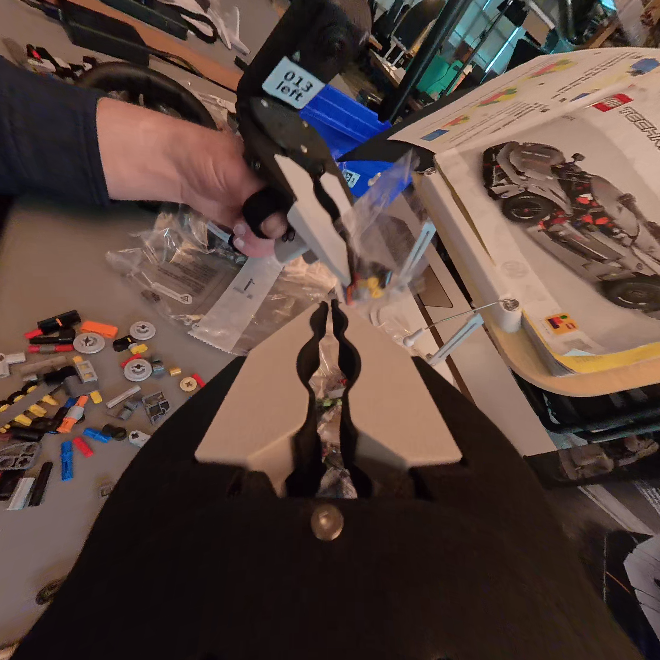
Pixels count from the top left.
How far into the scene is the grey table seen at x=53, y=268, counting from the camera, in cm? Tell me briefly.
Looking through the camera, the grey table seen at x=53, y=268 is about 23.8 cm away.
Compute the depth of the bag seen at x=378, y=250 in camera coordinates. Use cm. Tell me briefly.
Looking through the camera, the bag seen at x=378, y=250 is about 16.8 cm away.
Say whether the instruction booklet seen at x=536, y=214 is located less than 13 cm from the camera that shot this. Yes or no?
No
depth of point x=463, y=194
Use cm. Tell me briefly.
Looking through the camera, point x=463, y=194 is about 28.5 cm away.
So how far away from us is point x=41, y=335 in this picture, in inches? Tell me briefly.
Point x=41, y=335 sits 8.2 in from the camera.
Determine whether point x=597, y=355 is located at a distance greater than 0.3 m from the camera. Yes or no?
No
